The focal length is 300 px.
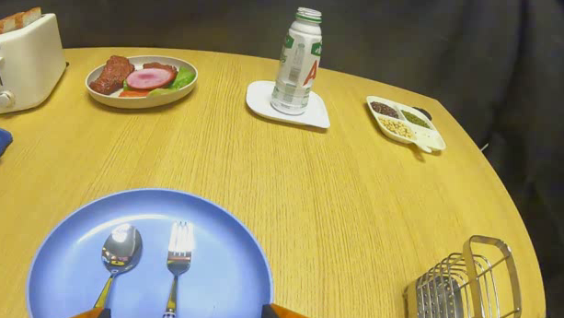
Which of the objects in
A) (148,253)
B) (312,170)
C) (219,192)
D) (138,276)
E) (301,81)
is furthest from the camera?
(301,81)

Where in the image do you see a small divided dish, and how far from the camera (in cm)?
[404,123], 55.2 cm

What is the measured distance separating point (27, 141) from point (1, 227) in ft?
0.594

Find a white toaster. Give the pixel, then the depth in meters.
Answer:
(17, 61), 0.316 meters

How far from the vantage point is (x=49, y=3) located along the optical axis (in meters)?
0.546

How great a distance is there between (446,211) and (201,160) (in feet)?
1.180

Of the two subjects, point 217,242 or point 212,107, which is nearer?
point 217,242

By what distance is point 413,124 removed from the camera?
556mm

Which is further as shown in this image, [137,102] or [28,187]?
[137,102]

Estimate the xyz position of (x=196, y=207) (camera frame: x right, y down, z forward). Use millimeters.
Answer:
(-81, 53, 277)

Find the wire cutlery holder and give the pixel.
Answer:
(464, 293)

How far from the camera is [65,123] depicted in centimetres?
37.2

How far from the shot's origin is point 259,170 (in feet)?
1.218

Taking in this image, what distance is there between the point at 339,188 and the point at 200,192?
172 mm

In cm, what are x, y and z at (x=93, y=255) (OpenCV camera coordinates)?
(-16.2, 9.7, 21.3)

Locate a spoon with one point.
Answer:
[120, 254]

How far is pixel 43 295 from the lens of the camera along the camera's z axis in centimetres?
15.9

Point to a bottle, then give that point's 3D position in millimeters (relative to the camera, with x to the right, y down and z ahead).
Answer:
(297,63), at (32, -165, 440)

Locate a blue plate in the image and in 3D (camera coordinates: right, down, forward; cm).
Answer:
(220, 255), at (-5.2, 9.8, 25.1)

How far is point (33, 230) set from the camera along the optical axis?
0.723 feet

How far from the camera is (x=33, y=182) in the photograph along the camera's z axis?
270 mm

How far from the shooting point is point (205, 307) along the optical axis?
0.687 feet

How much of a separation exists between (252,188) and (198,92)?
0.266 meters
